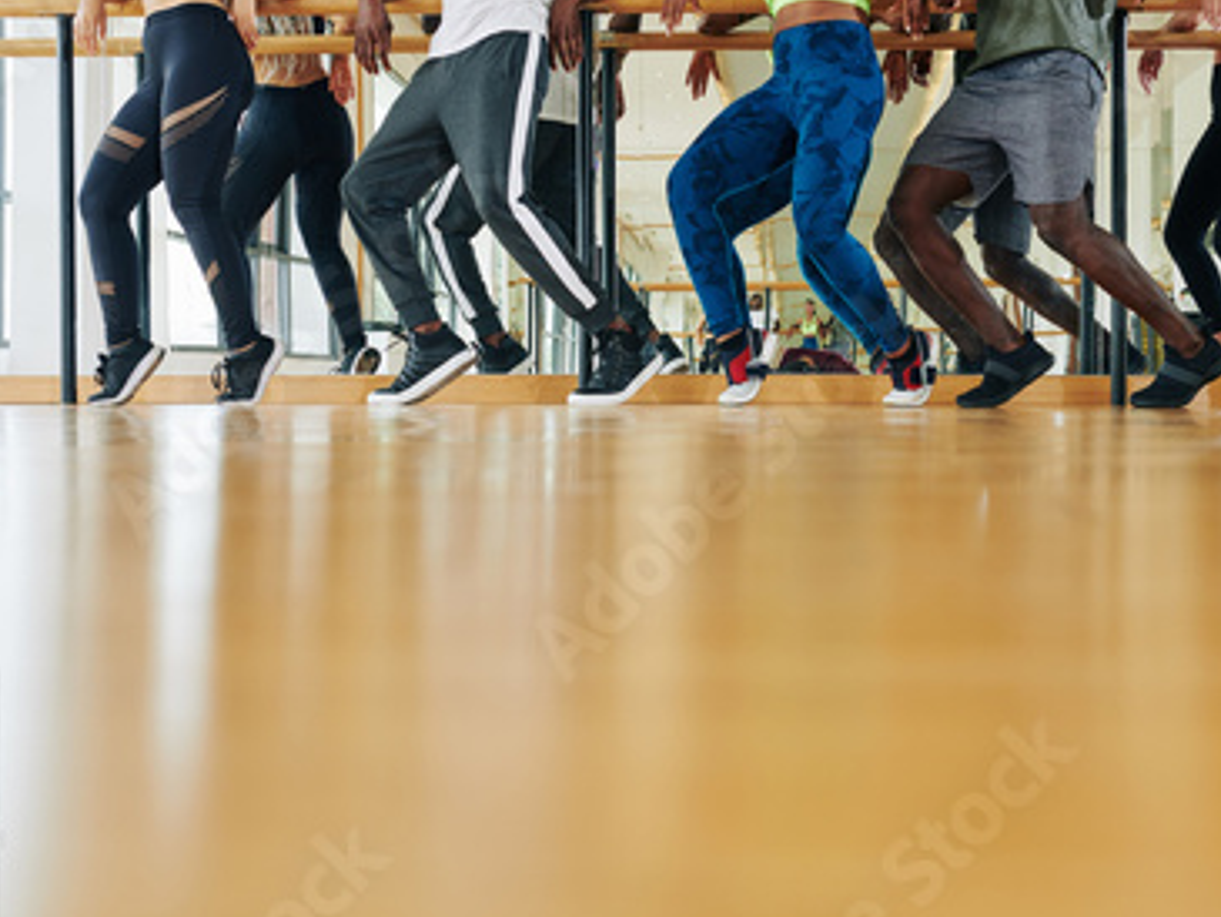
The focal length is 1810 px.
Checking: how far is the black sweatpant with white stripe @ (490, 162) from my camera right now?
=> Roughly 4.46 m.
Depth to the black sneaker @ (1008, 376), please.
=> Roughly 4.81 m.
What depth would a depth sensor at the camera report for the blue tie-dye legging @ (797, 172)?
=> Roughly 4.67 m.
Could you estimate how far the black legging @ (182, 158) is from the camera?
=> Roughly 4.66 m.
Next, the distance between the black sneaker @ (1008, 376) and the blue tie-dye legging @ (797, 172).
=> Roughly 0.77 m.
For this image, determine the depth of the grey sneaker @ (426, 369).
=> Roughly 4.64 m.
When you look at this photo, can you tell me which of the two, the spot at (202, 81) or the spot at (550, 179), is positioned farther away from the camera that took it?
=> The spot at (550, 179).
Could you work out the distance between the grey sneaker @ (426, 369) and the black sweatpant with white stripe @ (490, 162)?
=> Roughly 0.56 m.
